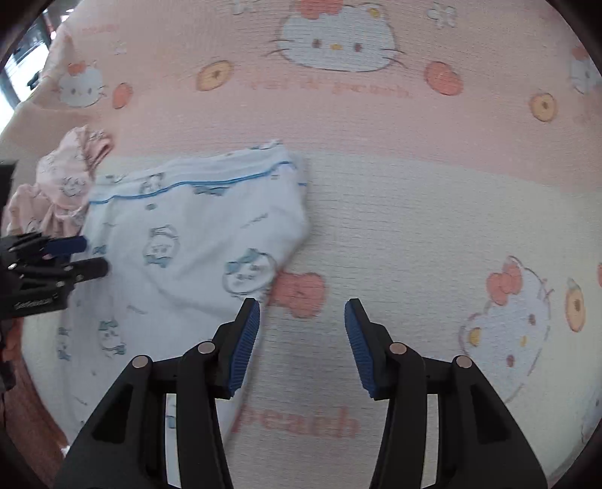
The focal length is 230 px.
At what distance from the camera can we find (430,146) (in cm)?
14.5

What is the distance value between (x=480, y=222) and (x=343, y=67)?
0.684 ft

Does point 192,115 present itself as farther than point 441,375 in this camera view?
Yes

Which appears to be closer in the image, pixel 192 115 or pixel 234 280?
pixel 234 280

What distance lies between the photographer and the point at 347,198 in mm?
129

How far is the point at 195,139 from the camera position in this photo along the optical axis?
0.539ft

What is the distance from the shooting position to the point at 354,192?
13.0 centimetres

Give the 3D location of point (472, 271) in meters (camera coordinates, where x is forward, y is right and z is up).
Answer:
(0.105, 0.099, -0.013)

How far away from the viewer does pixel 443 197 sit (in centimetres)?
12.6

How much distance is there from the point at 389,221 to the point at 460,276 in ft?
0.171

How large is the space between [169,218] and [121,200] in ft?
0.190

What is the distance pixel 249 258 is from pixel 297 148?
8.4 cm

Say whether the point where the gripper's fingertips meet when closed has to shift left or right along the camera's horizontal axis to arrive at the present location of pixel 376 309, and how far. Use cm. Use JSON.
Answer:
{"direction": "right", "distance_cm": 3.6}

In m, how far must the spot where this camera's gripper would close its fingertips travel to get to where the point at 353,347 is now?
0.047

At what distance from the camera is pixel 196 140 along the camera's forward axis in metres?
0.164

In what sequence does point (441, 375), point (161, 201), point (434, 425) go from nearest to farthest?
point (441, 375) → point (434, 425) → point (161, 201)

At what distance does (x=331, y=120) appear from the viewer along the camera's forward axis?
0.525 ft

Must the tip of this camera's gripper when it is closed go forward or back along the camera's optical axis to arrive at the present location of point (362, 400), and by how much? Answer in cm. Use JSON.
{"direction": "back", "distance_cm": 4.2}

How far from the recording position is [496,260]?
0.106 meters

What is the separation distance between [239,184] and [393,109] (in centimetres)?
14.9

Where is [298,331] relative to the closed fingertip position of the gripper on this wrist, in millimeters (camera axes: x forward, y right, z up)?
(-27, -1, -2)

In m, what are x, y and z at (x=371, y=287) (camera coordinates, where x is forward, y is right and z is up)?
(0.107, 0.035, -0.019)

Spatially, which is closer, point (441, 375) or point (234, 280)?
point (441, 375)

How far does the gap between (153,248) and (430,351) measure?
6.57 inches

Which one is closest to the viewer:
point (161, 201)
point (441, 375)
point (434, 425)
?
point (441, 375)

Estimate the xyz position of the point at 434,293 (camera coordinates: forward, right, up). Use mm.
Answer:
(102, 69, -23)

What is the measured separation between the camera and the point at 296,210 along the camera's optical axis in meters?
0.122
